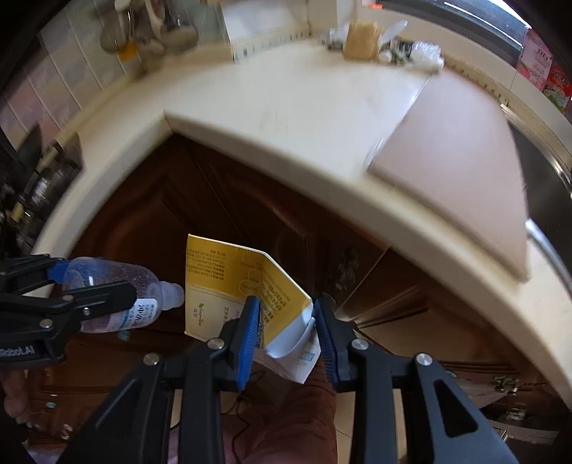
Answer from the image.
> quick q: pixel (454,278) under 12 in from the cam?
Yes.
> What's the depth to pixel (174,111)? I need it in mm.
242 mm.
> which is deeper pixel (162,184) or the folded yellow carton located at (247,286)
Pixel (162,184).
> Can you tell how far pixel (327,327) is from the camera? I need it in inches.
4 in.
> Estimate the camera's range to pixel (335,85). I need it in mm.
219 mm.
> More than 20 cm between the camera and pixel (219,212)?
Yes.
